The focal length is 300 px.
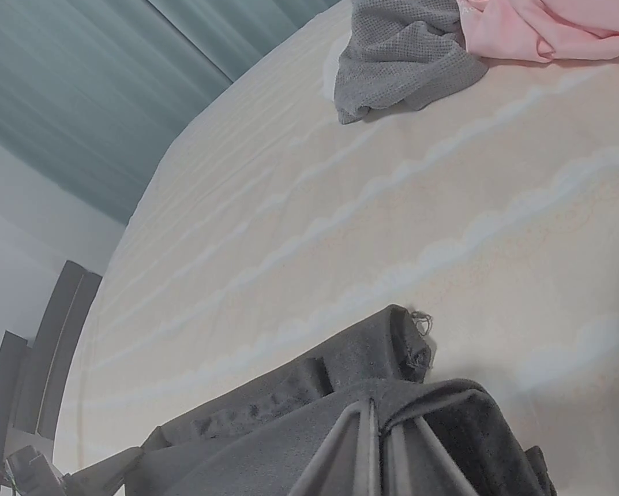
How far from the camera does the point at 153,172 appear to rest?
191.3 cm

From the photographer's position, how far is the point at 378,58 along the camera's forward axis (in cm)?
23.6

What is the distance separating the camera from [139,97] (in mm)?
1485

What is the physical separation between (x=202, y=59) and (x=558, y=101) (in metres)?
1.60

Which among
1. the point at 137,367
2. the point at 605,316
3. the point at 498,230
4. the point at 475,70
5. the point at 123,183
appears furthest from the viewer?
the point at 123,183

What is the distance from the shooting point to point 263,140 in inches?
17.39

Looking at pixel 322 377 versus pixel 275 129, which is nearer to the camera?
pixel 322 377

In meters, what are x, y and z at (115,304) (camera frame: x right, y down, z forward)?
(-0.431, 0.118, 0.615)

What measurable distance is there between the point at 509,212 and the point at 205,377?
0.26 metres

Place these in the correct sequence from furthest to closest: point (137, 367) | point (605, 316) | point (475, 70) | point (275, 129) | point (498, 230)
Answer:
point (275, 129) > point (137, 367) > point (475, 70) > point (498, 230) > point (605, 316)

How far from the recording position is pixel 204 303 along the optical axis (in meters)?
0.31

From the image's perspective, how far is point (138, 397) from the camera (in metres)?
0.33

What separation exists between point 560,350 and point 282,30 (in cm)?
151.8

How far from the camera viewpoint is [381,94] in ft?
0.74

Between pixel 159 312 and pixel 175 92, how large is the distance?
1489mm

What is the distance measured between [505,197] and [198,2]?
1.56 m

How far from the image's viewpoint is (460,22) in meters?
0.20

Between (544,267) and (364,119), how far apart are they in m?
0.22

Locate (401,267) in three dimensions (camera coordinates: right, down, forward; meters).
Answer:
(0.052, 0.011, 0.166)

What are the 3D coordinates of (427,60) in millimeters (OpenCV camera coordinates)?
(93, -160, 215)

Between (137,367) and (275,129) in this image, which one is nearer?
(137,367)

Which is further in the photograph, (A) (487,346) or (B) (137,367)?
(B) (137,367)

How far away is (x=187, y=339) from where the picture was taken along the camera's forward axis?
301 millimetres
